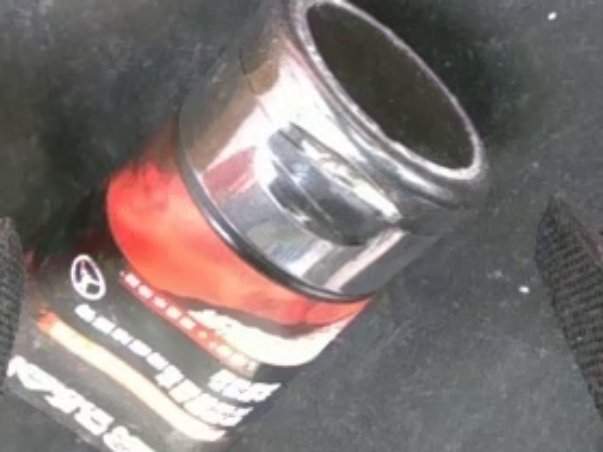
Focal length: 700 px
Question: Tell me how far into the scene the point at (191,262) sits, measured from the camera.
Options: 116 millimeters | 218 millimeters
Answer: 116 millimeters

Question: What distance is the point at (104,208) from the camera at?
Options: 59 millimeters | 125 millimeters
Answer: 125 millimeters

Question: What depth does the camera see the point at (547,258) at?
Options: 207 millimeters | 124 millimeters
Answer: 124 millimeters

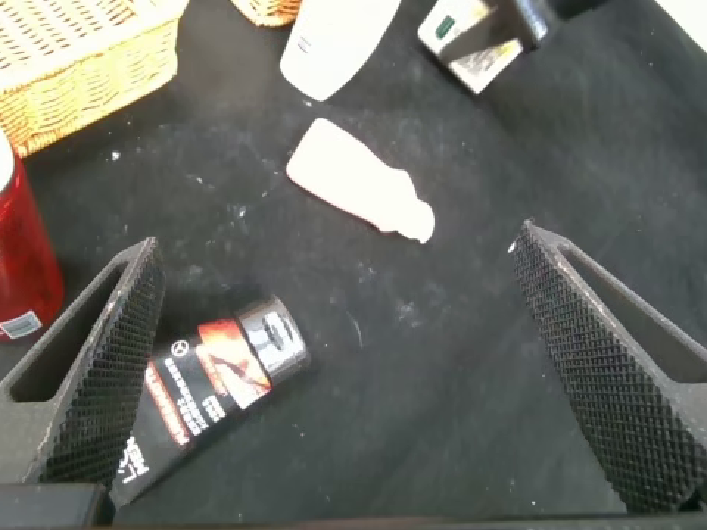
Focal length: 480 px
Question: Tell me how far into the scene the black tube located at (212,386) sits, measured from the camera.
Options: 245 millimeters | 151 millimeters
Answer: 245 millimeters

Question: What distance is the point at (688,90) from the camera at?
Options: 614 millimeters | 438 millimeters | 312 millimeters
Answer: 614 millimeters

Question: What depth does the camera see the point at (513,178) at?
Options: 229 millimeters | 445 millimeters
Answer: 445 millimeters

